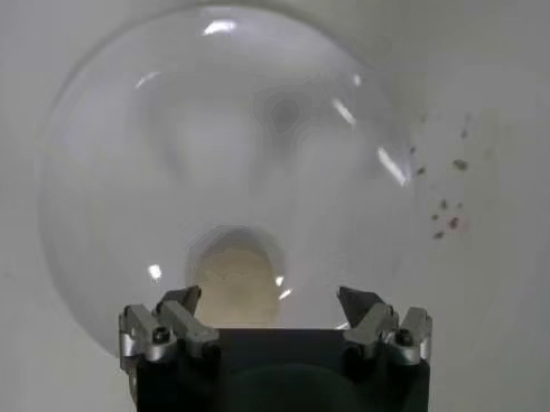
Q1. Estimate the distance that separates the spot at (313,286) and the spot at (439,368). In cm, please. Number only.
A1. 15.9

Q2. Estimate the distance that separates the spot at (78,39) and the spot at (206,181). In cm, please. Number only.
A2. 16.3

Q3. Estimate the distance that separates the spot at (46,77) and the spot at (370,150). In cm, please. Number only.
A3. 28.9

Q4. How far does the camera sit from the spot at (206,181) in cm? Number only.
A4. 32.2

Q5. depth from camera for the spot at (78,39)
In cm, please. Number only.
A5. 30.3

